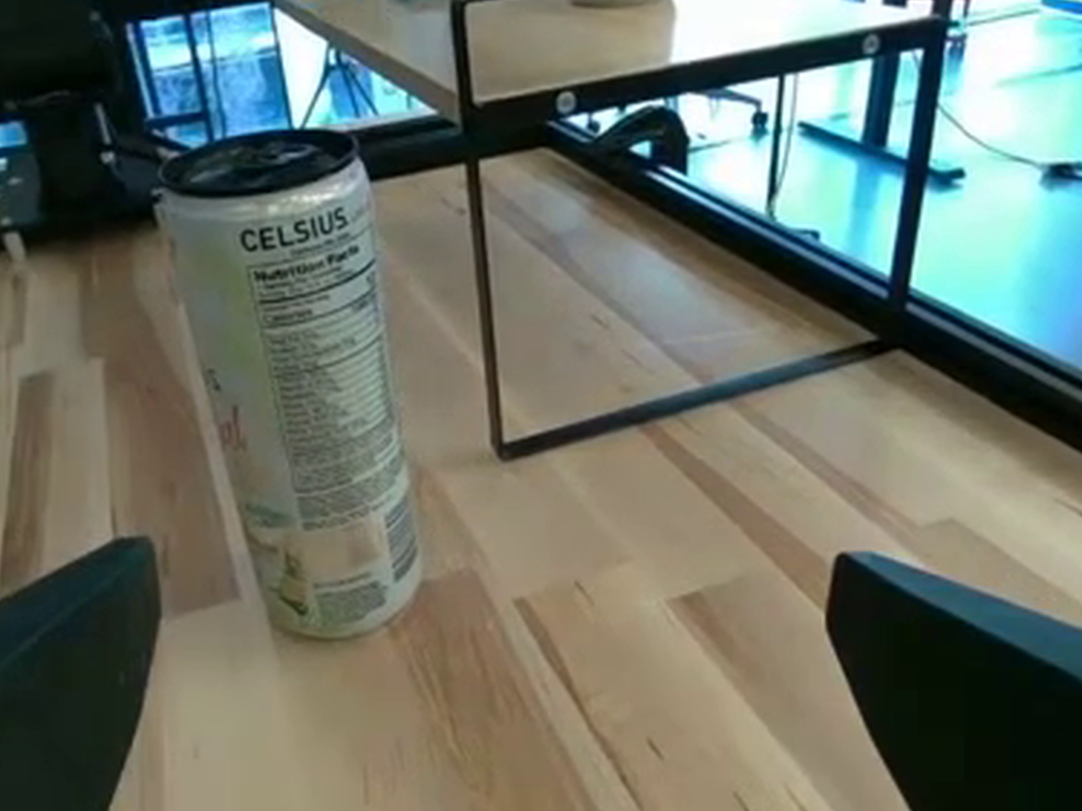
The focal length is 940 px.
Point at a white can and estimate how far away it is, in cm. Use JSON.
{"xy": [266, 203], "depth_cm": 23.4}
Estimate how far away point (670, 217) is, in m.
0.61
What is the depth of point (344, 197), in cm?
24.3
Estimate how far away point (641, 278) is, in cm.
53.4
